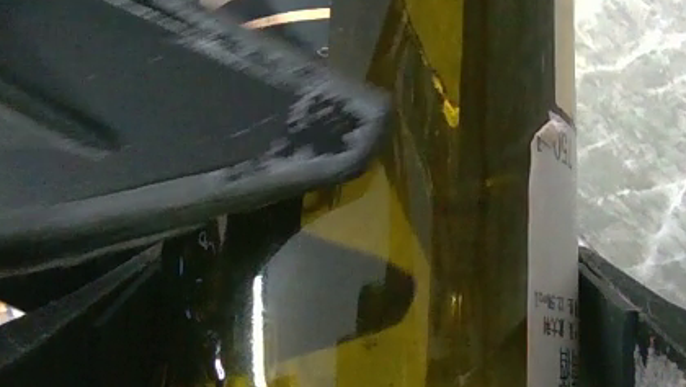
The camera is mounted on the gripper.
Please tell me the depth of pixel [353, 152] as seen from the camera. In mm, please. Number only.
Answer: 88
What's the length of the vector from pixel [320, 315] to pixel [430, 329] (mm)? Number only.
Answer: 15
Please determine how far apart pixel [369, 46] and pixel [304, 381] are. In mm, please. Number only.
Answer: 47
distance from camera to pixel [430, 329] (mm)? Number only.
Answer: 95
